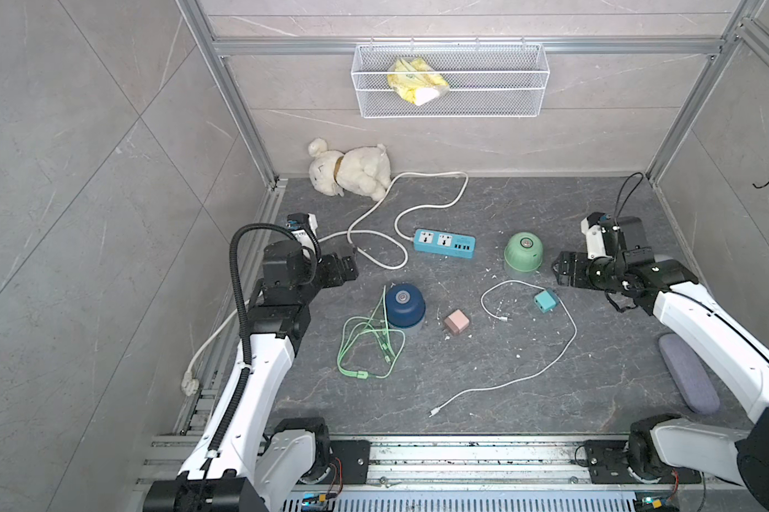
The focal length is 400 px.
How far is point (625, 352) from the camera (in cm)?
88.7
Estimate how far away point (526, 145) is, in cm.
119.6
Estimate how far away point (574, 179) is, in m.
1.225
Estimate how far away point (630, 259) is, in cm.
63.9
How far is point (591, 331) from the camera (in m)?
0.923
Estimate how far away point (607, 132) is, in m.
1.154
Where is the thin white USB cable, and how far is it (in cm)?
(567, 311), 94.5 cm
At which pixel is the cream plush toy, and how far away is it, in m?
(369, 167), 1.112 m
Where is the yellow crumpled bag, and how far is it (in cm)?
(415, 80), 86.5 cm
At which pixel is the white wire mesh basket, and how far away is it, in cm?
(506, 75), 92.9 cm
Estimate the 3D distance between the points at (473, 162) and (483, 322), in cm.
51.0
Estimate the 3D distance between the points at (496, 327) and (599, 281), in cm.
29.9
